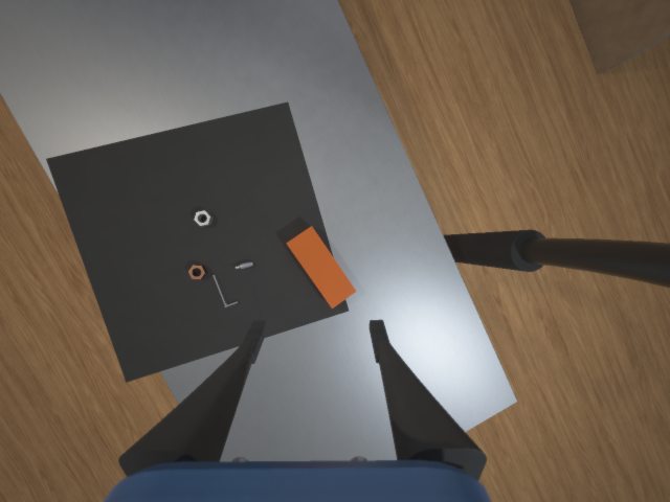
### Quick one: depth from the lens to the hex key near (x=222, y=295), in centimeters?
45.7 cm

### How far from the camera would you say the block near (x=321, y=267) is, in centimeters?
44.8 cm

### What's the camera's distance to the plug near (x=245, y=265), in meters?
0.453 m

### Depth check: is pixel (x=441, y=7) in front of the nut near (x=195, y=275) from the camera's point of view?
no

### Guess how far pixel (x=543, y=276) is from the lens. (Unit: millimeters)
1248 mm

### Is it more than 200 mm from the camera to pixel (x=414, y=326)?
yes

